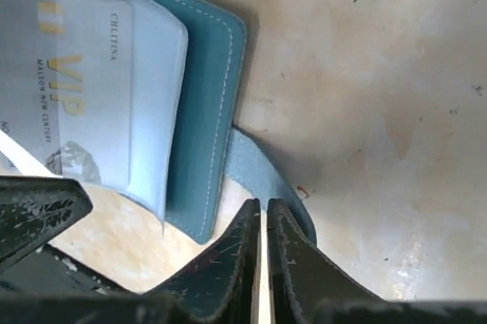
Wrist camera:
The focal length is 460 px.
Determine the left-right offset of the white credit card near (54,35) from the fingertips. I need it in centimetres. Left 7.6 cm
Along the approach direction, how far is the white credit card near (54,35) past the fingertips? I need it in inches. 2.1 in
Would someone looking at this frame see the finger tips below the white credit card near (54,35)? Yes
